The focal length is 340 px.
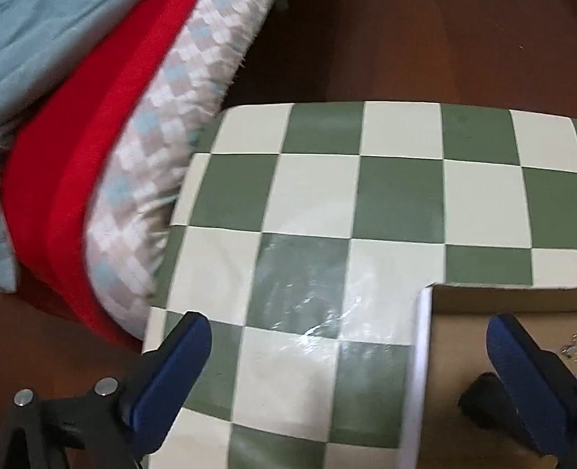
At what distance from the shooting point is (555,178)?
0.231m

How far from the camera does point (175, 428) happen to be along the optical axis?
23.9cm

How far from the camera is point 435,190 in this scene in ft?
0.846

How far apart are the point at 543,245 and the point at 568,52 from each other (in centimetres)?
113.4

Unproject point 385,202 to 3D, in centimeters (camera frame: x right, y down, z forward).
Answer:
(7.8, -2.6, 26.6)

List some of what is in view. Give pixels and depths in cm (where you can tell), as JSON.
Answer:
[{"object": "open cardboard box", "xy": [413, 388]}, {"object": "green-and-white checkered table", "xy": [399, 194], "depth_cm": 26.5}, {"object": "black watch", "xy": [483, 400], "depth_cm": 15.7}]

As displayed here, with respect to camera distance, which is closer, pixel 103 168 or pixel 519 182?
pixel 519 182

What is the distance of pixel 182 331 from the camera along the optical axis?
0.099m

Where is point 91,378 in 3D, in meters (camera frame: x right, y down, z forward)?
(-0.544, 0.384, 0.750)

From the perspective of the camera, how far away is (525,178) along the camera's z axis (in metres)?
0.239

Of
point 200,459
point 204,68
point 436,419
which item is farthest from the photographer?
point 204,68

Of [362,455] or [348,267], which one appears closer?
[362,455]

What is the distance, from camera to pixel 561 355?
18.0 cm

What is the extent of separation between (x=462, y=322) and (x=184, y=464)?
248 mm

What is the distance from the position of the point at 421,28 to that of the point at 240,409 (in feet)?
3.851

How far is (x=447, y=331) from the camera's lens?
0.703 ft

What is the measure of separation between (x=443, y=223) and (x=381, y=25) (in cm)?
102.1

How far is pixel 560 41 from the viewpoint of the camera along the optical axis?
30.87 inches
